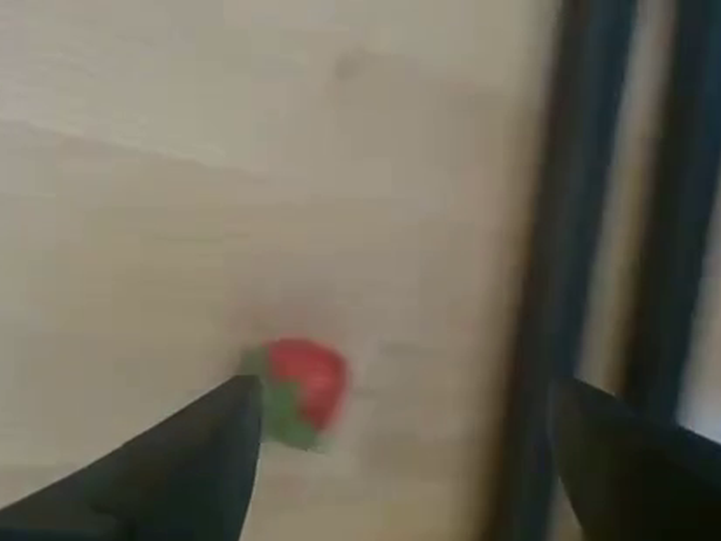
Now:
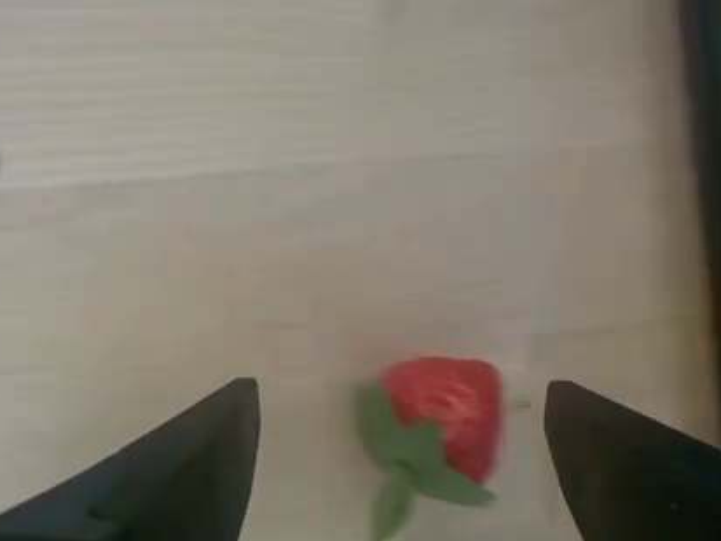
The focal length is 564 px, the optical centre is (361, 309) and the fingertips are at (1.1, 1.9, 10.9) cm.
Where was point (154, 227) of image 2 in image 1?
[112, 184]
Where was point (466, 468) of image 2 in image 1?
[310, 423]
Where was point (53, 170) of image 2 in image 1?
[40, 114]
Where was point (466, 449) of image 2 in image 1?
[313, 411]
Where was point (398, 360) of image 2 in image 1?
[278, 336]
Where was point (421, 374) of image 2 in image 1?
[292, 349]
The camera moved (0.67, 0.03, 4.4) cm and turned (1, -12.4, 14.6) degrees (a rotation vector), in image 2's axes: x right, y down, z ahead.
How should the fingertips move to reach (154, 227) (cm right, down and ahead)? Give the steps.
Same point in image 1: (112, 184)
Lens distortion: small
Corrected for the turn = (112, 184) rotated by (-1, 12.4, -14.6) degrees = (226, 250)
Shift in x = 226 - 154 = 72 px
Pixels from centre = 226 - 361 = -135 px
Depth = (focal length · move right - pixels from centre · move ahead) / shift = (564 · 0.67 - (-135) · 4.4) / 72 = (377.88 - (-594)) / 72 = 971.88 / 72 = 13.5 cm
Right of the camera = (x - centre x) · depth / focal length = (154 - 361) · 13.5 / 564 = -5.0 cm
Down from the camera = (y - centre y) · depth / focal length = (227 - 309) · 13.5 / 564 = -2.0 cm
Offset = (right, down, depth) - fingertips = (-5.0, -2.0, 13.5) - (1.1, 1.9, 10.9) = (-6.1, -3.9, 2.6) cm
Between the fingers? no
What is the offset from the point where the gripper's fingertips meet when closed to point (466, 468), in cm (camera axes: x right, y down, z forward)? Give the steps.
Same point in image 1: (310, 423)
Lens distortion: small
Corrected for the turn = (310, 423) rotated by (-1, 12.4, -14.6) degrees = (464, 428)
Shift in y = 428 - 468 = -40 px
Pixels from centre = 428 - 309 = 119 px
Depth = (focal length · move down - pixels from centre · move ahead) / shift = (564 · 0.03 - 119 · 4.4) / (-40) = (16.92 - 523.6) / (-40) = -506.68 / (-40) = 12.7 cm
Right of the camera = (x - centre x) · depth / focal length = (466 - 361) · 12.7 / 564 = 2.4 cm
Down from the camera = (y - centre y) · depth / focal length = (468 - 309) · 12.7 / 564 = 3.6 cm
Offset = (right, down, depth) - fingertips = (2.4, 3.6, 12.7) - (1.1, 1.9, 10.9) = (1.3, 1.7, 1.8) cm
Between the fingers? no
